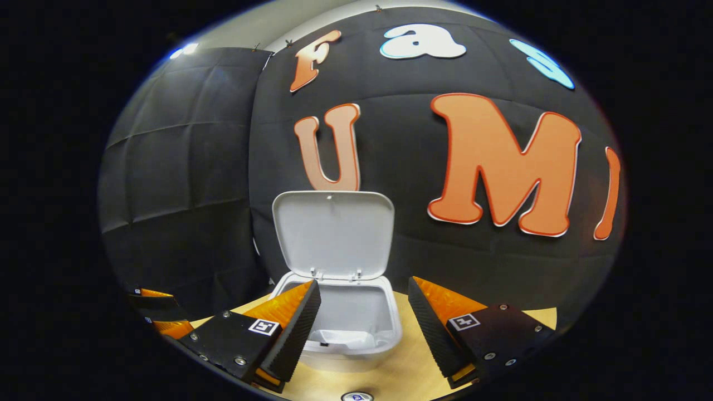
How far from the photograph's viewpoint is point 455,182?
1.168 ft

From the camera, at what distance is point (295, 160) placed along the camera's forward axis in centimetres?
63.1

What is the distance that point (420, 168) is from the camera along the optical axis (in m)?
0.40

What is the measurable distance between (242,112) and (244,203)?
1.749ft

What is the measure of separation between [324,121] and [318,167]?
0.582 ft

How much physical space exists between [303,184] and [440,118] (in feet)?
1.66

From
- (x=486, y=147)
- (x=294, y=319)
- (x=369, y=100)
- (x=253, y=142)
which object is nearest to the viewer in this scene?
(x=294, y=319)

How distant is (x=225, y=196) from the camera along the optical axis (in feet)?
2.29

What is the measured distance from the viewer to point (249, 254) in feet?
2.76

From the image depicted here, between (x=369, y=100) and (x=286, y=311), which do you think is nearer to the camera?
(x=286, y=311)

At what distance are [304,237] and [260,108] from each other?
79.7 centimetres

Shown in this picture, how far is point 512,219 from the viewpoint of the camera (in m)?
0.29

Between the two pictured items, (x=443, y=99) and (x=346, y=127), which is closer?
(x=443, y=99)

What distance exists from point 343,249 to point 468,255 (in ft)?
1.01

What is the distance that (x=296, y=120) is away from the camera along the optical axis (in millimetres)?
581

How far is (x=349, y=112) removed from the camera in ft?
1.36

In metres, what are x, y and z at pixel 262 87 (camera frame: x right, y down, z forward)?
(-0.497, -0.700, 0.649)

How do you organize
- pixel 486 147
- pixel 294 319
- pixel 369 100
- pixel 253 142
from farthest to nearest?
1. pixel 253 142
2. pixel 369 100
3. pixel 486 147
4. pixel 294 319

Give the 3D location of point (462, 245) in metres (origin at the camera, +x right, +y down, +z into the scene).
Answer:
(0.257, 0.111, 0.380)

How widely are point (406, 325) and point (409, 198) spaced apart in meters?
0.45

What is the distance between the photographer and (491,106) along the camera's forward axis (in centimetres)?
24.4

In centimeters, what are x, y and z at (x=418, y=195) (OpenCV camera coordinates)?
(14.7, -2.6, 41.8)

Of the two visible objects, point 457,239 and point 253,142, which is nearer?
point 457,239
